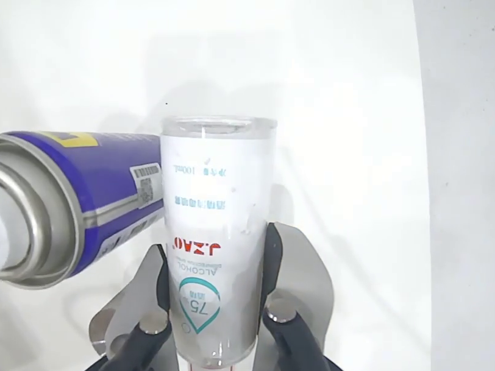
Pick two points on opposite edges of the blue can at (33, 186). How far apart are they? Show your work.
Physical span ≈ 4.4 cm
Endpoints: (32, 289), (34, 131)
Span in the image = √((34 - 32)² + (289 - 131)²) = 158 px
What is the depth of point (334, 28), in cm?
12.6
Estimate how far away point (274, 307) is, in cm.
8.4
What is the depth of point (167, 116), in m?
0.15
